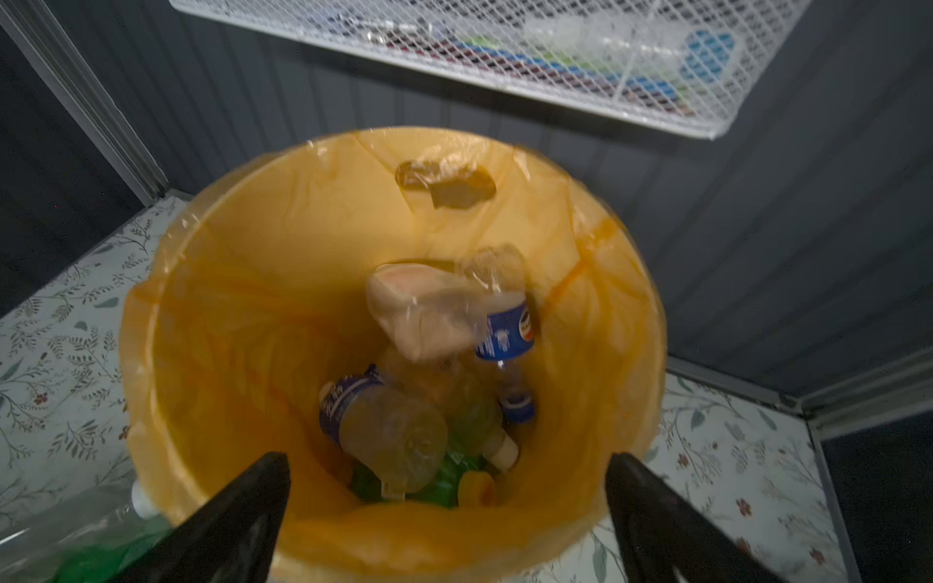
Prompt: In which direction and by how much should the end effector translate sideways to align with the bin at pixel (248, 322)? Report lengths in cm.
Response: 13.4 centimeters to the left

Prompt: What's the depth to the bin? Report lengths in cm.
Response: 22.3 centimeters

